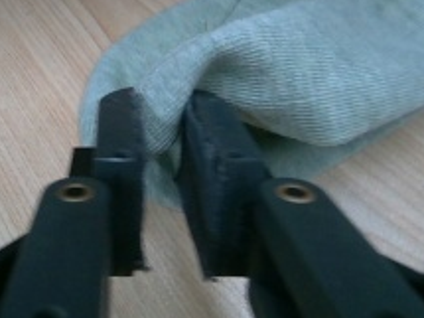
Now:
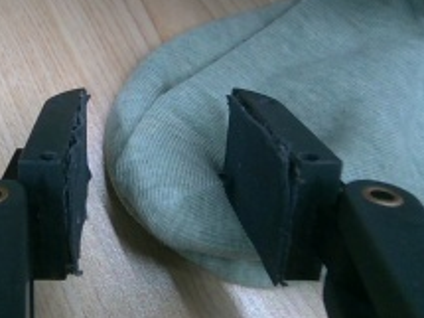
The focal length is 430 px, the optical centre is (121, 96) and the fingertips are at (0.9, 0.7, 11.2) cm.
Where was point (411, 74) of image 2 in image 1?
[350, 7]
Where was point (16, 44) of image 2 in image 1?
[1, 77]
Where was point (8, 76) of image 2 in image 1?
out of view
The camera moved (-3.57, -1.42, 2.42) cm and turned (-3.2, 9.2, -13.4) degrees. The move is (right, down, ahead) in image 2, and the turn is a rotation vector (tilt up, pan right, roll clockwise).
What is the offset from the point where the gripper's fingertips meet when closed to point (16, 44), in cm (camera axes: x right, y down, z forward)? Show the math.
In image 1: (1, 77)
Lens distortion: small
Without the rotation = (1, 77) rotated by (3.2, -9.2, 13.4) degrees = (-67, 14)
Shift in x = -67 - 16 = -83 px
Pixels from centre = -67 - 121 = -188 px
Depth = (focal length * move right - pixels from centre * move ahead) / shift = (430 * (-3.57) - (-188) * 2.42) / (-83) = (-1535.1 - (-454.96)) / (-83) = -1080.14 / (-83) = 13.0 cm
Right of the camera = (x - centre x) * depth / focal length = (16 - 121) * 13.0 / 430 = -3.2 cm
Down from the camera = (y - centre y) * depth / focal length = (44 - 96) * 13.0 / 430 = -1.6 cm
From the fingertips = (right, down, depth) - fingertips = (-3.2, -1.6, 13.0) - (0.9, 0.7, 11.2) = (-4.1, -2.3, 1.8) cm
Is that point where the fingertips would close? no
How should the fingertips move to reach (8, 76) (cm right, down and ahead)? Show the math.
In image 1: out of view, so can't triangulate
Depth by eye ~ 12.6 cm
Right of the camera = (x - centre x) * depth / focal length = (8 - 121) * 12.6 / 430 = -3.3 cm
Down from the camera = (y - centre y) * depth / focal length = (76 - 96) * 12.6 / 430 = -0.6 cm
From the fingertips = (right, down, depth) - fingertips = (-3.3, -0.6, 12.6) - (0.9, 0.7, 11.2) = (-4.2, -1.3, 1.4) cm
Is that point where the fingertips would close? no
